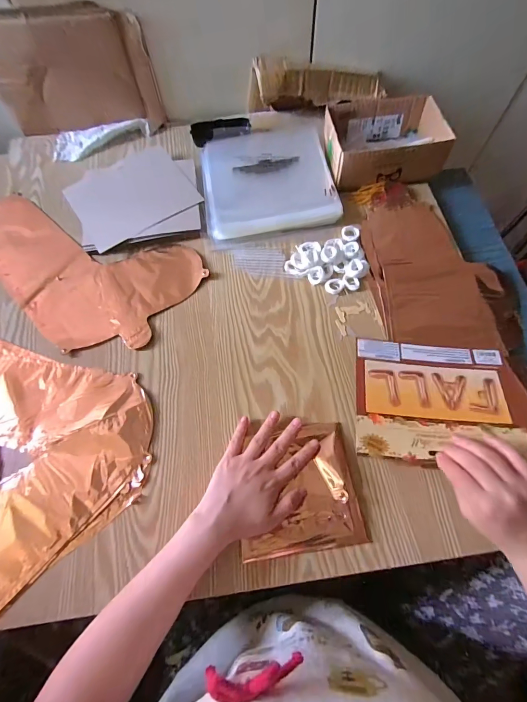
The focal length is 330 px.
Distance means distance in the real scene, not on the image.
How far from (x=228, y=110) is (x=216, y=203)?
254 mm

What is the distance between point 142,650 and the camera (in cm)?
29.3

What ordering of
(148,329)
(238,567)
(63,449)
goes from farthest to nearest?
(148,329) → (63,449) → (238,567)

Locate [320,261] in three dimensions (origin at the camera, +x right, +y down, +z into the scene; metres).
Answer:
(0.089, -0.139, 0.511)

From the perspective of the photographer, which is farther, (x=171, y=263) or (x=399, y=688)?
(x=171, y=263)

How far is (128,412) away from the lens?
442mm

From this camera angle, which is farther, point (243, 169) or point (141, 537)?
point (243, 169)

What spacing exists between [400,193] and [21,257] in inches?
25.77

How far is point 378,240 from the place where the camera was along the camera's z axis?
1.724ft

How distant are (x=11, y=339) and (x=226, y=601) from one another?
511mm

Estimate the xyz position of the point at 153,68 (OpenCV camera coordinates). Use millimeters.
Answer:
(-200, -514, 600)

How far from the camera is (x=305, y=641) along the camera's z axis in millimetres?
284

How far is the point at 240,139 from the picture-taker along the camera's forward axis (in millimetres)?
611

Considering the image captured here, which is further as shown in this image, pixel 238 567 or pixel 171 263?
pixel 171 263

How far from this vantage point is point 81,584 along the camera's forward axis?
0.37 m

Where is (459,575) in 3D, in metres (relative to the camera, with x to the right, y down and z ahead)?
(0.258, 0.297, 0.435)

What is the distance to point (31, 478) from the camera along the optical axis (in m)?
0.42

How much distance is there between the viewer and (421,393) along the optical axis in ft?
1.41

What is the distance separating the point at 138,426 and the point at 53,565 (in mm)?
178

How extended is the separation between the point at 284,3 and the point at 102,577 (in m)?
0.90

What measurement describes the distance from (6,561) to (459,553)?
51.5cm

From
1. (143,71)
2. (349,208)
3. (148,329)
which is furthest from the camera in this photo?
(143,71)

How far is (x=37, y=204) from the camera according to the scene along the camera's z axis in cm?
60.4
